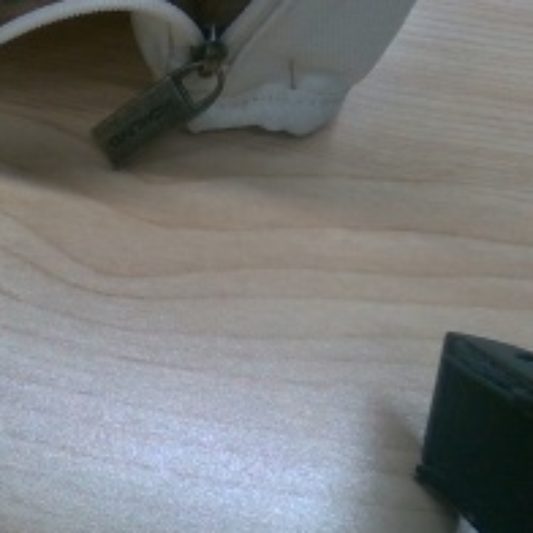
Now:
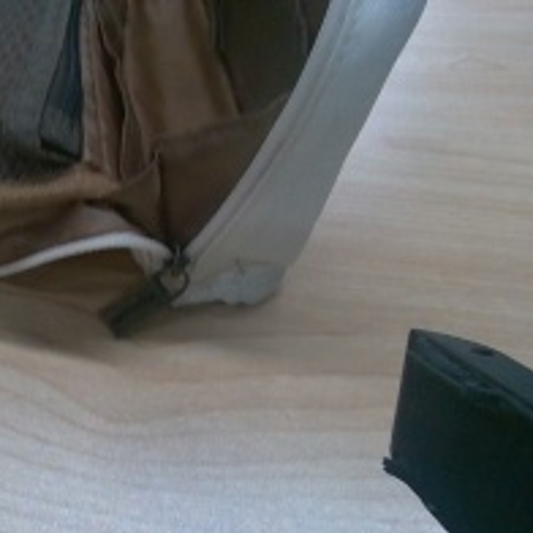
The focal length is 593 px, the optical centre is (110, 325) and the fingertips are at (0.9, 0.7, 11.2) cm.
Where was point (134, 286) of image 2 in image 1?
[144, 92]
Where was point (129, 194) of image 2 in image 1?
out of view
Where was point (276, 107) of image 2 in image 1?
out of view
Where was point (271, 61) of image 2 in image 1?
out of view
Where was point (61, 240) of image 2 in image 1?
[41, 2]
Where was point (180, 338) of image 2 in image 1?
[201, 174]
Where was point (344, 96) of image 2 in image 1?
out of view
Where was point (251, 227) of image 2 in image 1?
[314, 12]
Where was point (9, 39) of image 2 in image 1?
out of view
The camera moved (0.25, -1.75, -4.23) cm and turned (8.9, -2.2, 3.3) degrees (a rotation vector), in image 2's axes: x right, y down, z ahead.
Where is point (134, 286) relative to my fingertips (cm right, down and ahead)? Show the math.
In image 1: (144, 92)
Lens distortion: small
Corrected for the turn = (144, 92) rotated by (-8.9, 2.2, -3.3) degrees = (154, 190)
Parallax in y = 190 - 286 = -96 px
Pixels from centre = 190 - 325 = -135 px
Depth = (focal length · move down - pixels from centre · move ahead) / parallax = (593 · (-1.75) - (-135) · (-4.23)) / (-96) = (-1037.75 - 571.05) / (-96) = -1608.8 / (-96) = 16.8 cm
Right of the camera = (x - centre x) · depth / focal length = (134 - 110) · 16.8 / 593 = 0.7 cm
Down from the camera = (y - centre y) · depth / focal length = (286 - 325) · 16.8 / 593 = -1.1 cm
Offset = (right, down, depth) - fingertips = (0.7, -1.1, 16.8) - (0.9, 0.7, 11.2) = (-0.2, -1.8, 5.6) cm
Between the fingers? no
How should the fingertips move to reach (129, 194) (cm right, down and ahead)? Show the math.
In image 1: out of view, so can't triangulate
Depth by eye ≈ 14.6 cm
Right of the camera = (x - centre x) · depth / focal length = (129 - 110) · 14.6 / 593 = 0.5 cm
Down from the camera = (y - centre y) · depth / focal length = (194 - 325) · 14.6 / 593 = -3.2 cm
Offset = (right, down, depth) - fingertips = (0.5, -3.2, 14.6) - (0.9, 0.7, 11.2) = (-0.4, -3.9, 3.4) cm
Between the fingers? no
